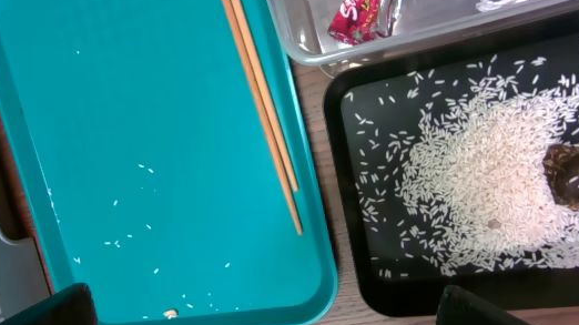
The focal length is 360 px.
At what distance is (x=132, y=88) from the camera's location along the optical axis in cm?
33.0

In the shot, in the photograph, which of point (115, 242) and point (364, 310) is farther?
point (115, 242)

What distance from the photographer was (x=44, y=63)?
347mm

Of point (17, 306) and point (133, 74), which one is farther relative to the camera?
point (17, 306)

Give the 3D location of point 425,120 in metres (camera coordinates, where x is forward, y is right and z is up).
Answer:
(0.283, 0.103, 0.032)

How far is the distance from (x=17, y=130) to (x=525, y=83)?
458mm

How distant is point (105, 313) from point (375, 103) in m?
0.350

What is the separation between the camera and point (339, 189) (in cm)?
30.2

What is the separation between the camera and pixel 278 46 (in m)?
0.294

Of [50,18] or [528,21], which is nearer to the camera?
[528,21]

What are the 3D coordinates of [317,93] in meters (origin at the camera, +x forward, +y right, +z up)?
(0.296, 0.022, 0.055)

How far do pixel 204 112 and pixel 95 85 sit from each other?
0.386 ft

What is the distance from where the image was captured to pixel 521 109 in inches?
10.54

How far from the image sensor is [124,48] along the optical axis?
0.327 metres

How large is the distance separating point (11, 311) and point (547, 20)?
53.3 centimetres

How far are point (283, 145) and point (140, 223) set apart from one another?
0.547 feet

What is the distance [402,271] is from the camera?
30.1 cm

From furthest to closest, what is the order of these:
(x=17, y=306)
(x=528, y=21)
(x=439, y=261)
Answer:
(x=17, y=306) → (x=439, y=261) → (x=528, y=21)

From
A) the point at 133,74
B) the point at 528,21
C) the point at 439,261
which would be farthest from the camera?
the point at 133,74

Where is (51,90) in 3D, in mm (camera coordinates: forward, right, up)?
(349, -241, 73)

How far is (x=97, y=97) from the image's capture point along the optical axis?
33.9cm

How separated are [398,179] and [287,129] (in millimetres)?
98

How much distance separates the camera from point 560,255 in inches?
10.80
